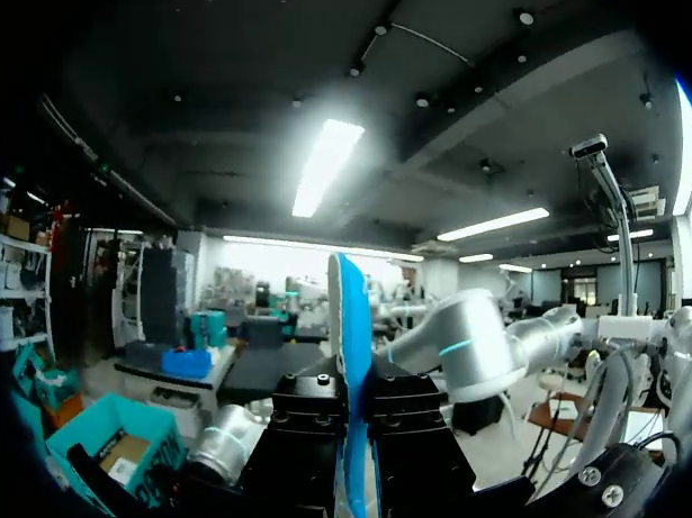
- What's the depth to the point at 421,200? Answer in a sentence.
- That's 4.06 meters.
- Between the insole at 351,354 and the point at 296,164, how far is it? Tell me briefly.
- About 3.54 meters.
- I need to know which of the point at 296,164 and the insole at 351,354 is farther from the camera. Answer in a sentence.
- The point at 296,164 lies farther out.
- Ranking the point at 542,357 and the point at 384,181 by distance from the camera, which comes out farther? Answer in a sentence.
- The more distant is the point at 384,181.
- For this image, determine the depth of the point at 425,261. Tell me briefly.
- 5.73 meters from the camera.
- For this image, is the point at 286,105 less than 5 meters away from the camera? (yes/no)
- Yes.
